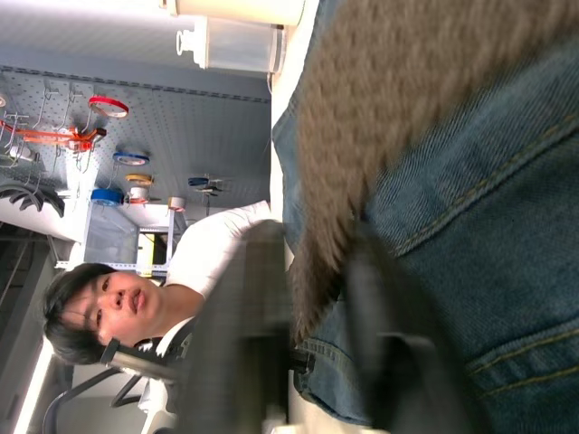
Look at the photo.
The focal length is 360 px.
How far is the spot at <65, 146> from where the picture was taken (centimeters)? 103.1 centimeters
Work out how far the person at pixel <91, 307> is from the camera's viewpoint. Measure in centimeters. 70.0 centimeters
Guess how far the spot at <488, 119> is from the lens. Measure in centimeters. 10.8 centimeters
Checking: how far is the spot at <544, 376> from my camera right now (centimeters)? 10.3 centimeters
